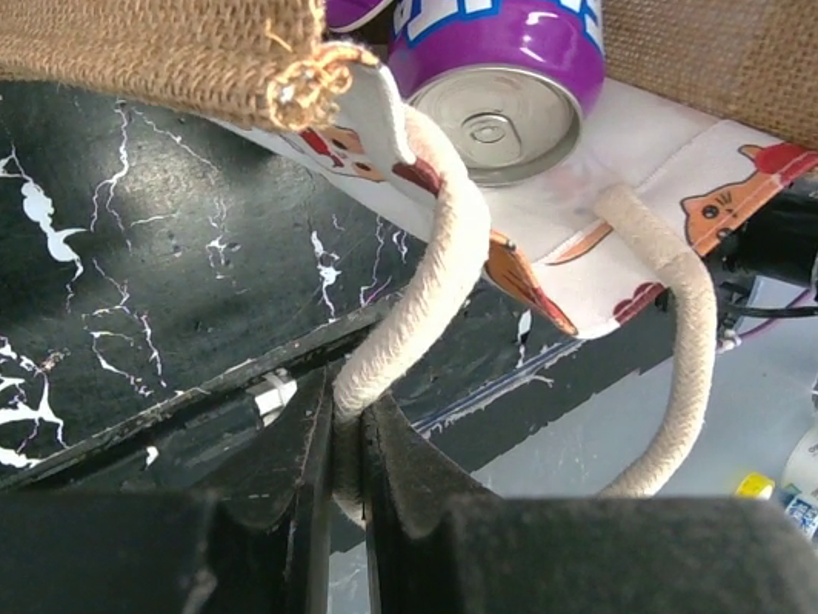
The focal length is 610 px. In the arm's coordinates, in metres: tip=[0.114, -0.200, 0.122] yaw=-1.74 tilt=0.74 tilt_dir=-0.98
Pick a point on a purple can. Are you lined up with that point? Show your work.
Purple can: at (497, 56)
Going straight down, the gripper lands at: (197, 268)
Offset right in the image ≈ 0.054 m
Offset up in the image ≈ 0.075 m
Image right, in the arm's axes = (cos(yaw), sin(yaw)) = (cos(-1.74), sin(-1.74)) = (-0.168, -0.986)
Image up, in the arm's axes = (-sin(yaw), cos(yaw)) = (0.986, -0.168)
Move = offset right × image right + offset up × image up = 0.054 × (-0.168, -0.986) + 0.075 × (0.986, -0.168) = (0.065, -0.066) m
Goal = tip + move = (0.114, -0.200) + (0.065, -0.066) = (0.179, -0.266) m
Length of the move = √(0.065² + (-0.066)²) = 0.093 m
Lined up (within 0.02 m)? 0.093 ≥ 0.02, so no
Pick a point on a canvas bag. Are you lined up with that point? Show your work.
Canvas bag: at (732, 30)
Going straight down, the gripper lands at: (197, 268)
Offset right in the image ≈ 0.134 m
Offset up in the image ≈ 0.084 m
Image right, in the arm's axes = (cos(yaw), sin(yaw)) = (cos(-1.74), sin(-1.74)) = (-0.168, -0.986)
Image up, in the arm's axes = (-sin(yaw), cos(yaw)) = (0.986, -0.168)
Move = offset right × image right + offset up × image up = 0.134 × (-0.168, -0.986) + 0.084 × (0.986, -0.168) = (0.060, -0.146) m
Goal = tip + move = (0.114, -0.200) + (0.060, -0.146) = (0.174, -0.346) m
Length of the move = √(0.060² + (-0.146)²) = 0.158 m
Lined up (within 0.02 m)? 0.158 ≥ 0.02, so no
